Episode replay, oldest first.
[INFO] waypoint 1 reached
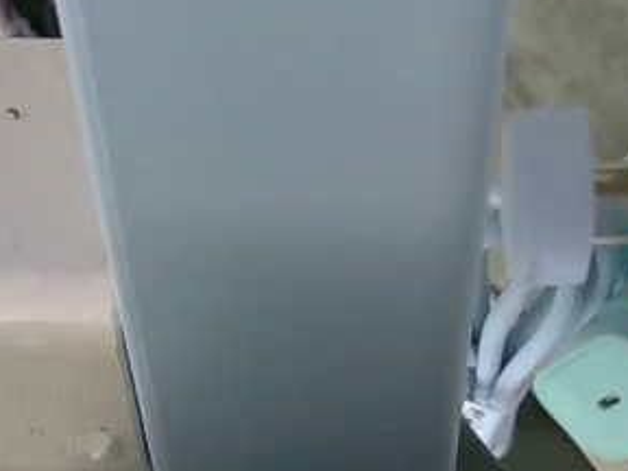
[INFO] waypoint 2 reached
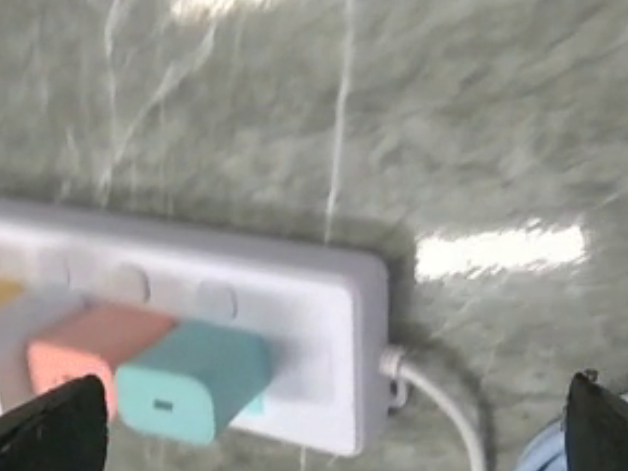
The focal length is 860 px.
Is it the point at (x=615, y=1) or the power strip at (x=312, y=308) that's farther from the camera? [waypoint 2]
The power strip at (x=312, y=308), by depth.
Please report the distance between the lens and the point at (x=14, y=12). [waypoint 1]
47 centimetres, roughly.
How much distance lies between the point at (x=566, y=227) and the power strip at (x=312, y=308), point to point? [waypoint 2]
About 10 centimetres apart.
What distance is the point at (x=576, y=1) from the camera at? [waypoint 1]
I'd say 22 centimetres.
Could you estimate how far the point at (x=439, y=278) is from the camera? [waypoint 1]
Maybe 6 centimetres.
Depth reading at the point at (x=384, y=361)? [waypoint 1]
The camera is 6 centimetres from the point at (x=384, y=361).
